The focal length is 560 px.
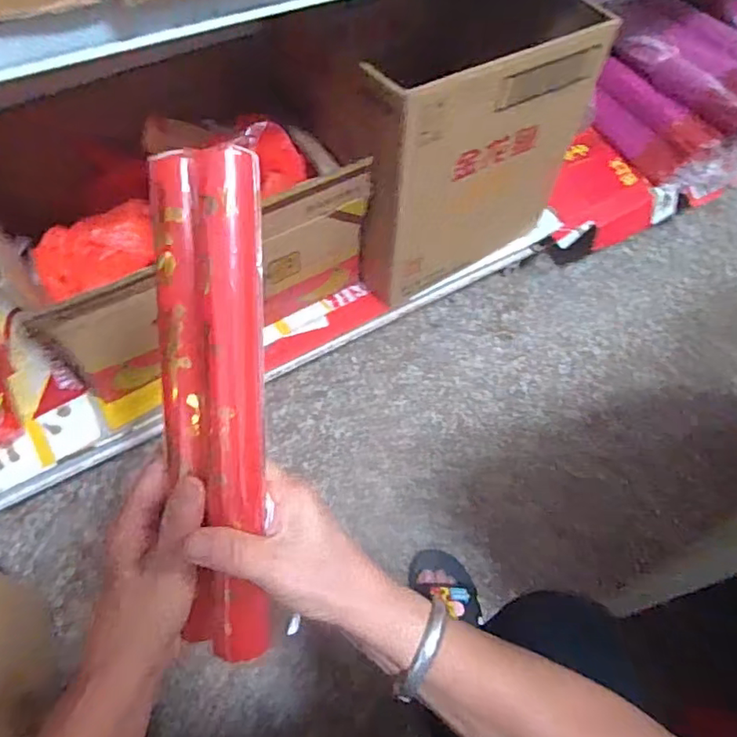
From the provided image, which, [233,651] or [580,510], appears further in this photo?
[580,510]

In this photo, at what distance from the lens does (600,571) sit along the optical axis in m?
0.847

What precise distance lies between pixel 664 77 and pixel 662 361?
0.509 metres

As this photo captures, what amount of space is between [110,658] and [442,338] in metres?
0.810

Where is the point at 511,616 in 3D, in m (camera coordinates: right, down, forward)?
(0.214, 0.372, 0.846)

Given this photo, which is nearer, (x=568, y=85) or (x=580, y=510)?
(x=568, y=85)

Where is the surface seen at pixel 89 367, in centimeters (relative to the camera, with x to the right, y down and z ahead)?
(-35.5, -0.1, 71.8)

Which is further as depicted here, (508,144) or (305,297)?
(305,297)

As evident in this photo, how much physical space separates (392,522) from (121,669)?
0.614 metres

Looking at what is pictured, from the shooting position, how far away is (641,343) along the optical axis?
3.359 feet

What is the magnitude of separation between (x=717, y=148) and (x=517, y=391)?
514 millimetres

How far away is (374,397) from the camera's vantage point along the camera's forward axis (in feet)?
3.183

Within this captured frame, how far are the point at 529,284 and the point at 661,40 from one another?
1.575 feet

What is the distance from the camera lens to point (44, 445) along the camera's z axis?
774 millimetres

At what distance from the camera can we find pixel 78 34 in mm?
396

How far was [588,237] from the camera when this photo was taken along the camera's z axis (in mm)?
958

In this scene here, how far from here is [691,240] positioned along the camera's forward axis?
109.4 cm

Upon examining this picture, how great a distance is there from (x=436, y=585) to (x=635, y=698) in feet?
1.031

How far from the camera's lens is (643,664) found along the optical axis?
30.88 inches

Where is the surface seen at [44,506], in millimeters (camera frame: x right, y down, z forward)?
(-492, 209, 856)

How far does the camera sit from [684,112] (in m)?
0.930

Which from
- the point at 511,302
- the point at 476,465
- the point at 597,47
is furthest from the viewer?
the point at 511,302

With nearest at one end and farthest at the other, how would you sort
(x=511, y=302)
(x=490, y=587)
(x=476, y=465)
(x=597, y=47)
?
(x=597, y=47), (x=490, y=587), (x=476, y=465), (x=511, y=302)
